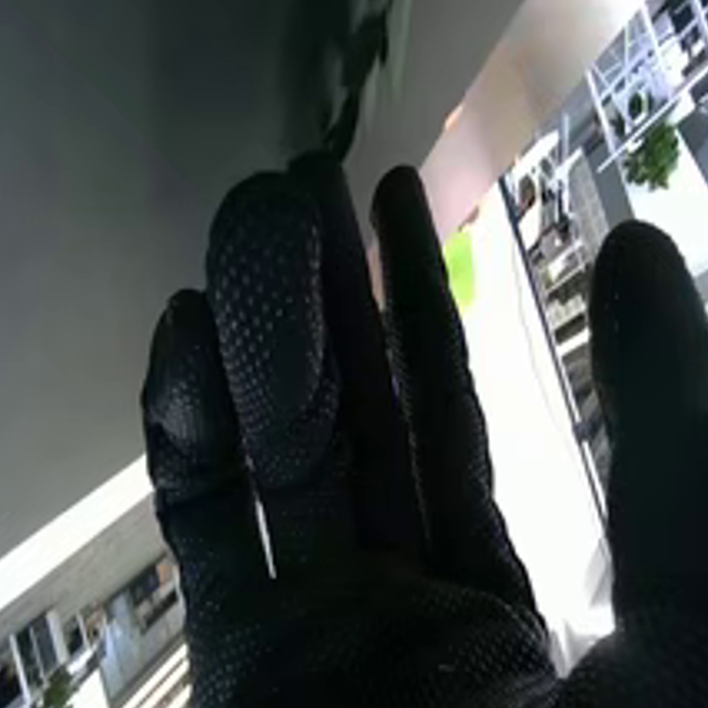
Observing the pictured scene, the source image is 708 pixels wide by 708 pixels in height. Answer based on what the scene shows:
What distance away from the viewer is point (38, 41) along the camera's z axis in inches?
2.98

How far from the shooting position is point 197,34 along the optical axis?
0.093 metres

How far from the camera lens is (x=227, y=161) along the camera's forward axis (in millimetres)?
129

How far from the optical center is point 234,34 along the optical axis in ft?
0.325

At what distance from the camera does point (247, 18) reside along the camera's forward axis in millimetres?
98

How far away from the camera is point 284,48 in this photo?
0.366 ft

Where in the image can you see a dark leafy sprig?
(363,61)

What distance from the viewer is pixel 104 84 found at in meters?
0.089
